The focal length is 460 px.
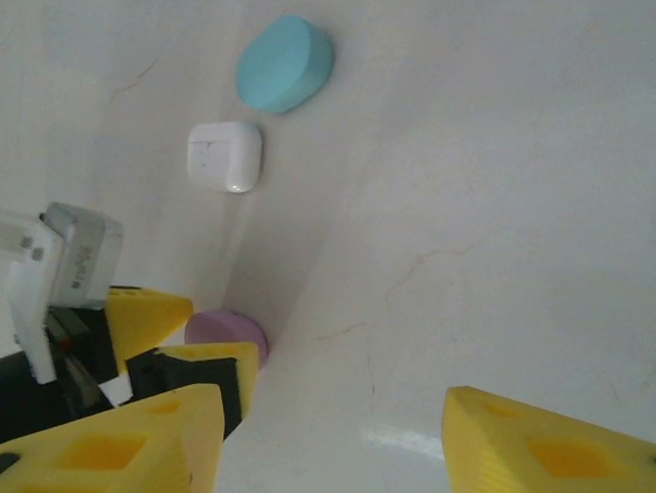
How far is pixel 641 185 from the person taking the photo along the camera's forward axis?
17.0 centimetres

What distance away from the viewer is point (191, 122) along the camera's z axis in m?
0.332

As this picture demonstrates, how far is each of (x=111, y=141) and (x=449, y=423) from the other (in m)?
0.399

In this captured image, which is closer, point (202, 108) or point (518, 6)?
point (518, 6)

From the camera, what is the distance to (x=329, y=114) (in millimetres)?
256

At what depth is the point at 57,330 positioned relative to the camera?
22.9 centimetres

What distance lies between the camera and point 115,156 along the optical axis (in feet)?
1.304

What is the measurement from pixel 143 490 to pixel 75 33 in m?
0.498

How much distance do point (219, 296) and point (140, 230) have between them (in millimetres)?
109

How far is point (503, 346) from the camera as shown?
8.01 inches

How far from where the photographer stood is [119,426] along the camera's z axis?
0.235 feet

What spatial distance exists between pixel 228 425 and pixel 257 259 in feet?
0.346

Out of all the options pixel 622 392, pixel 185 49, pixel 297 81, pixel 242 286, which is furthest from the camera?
pixel 185 49

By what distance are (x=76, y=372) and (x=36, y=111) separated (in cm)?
41.3

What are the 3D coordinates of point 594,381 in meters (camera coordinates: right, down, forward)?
(0.106, 0.054, 0.182)

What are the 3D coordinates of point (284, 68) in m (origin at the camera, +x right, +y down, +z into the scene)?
(-0.023, -0.095, 0.242)

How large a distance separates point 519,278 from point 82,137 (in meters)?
0.414

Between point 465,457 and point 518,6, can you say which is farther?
point 518,6

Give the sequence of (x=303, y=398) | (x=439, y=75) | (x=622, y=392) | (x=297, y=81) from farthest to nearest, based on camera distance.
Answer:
1. (x=303, y=398)
2. (x=297, y=81)
3. (x=439, y=75)
4. (x=622, y=392)

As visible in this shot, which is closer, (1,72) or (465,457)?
(465,457)

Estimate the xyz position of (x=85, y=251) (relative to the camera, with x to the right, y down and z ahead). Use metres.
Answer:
(-0.107, 0.002, 0.200)

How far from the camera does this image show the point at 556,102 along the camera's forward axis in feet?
0.612

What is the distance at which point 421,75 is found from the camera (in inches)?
8.72
